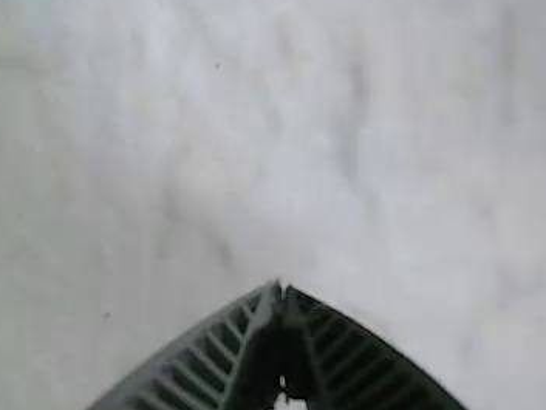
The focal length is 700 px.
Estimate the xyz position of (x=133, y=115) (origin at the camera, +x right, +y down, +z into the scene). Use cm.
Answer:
(-3.1, -2.0, 15.7)

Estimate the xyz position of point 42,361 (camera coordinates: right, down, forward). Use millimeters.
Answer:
(-52, 36, 166)

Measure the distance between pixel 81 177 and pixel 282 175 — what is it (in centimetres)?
4.6

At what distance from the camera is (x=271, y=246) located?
0.15 metres

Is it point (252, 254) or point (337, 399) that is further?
point (252, 254)

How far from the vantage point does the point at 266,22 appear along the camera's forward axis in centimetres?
14.9

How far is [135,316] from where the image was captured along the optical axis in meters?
0.16

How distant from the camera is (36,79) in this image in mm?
160

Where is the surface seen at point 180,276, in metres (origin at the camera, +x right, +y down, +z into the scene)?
(-0.020, 0.016, 0.158)

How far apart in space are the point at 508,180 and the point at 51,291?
4.10 inches

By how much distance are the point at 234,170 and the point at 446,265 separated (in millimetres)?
50

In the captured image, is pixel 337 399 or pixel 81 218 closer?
pixel 337 399

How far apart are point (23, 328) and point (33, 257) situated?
17 mm

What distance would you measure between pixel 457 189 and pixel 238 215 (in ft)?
0.15

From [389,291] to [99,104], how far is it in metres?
0.08

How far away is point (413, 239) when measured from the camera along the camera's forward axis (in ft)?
0.48

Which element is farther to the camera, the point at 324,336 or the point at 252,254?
the point at 252,254

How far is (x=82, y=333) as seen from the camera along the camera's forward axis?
164mm

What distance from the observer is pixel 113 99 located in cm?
15.7

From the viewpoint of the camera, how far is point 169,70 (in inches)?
6.07

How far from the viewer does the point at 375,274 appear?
0.15 meters
